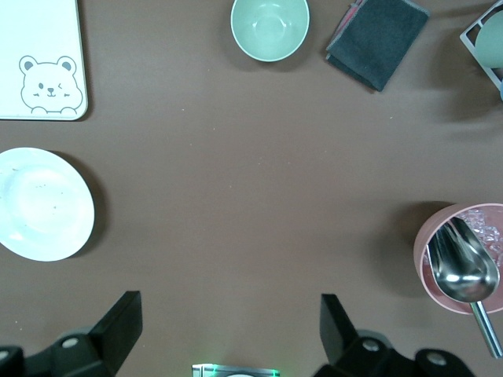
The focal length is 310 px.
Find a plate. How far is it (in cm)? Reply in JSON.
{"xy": [45, 199], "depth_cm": 59.8}
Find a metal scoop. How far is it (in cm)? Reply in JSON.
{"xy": [465, 270], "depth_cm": 51.3}
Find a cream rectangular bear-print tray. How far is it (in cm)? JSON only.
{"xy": [42, 80], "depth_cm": 54.8}
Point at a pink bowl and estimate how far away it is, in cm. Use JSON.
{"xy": [421, 266], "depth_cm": 49.5}
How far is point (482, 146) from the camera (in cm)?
53.8
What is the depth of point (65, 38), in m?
0.53
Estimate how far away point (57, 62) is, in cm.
54.0
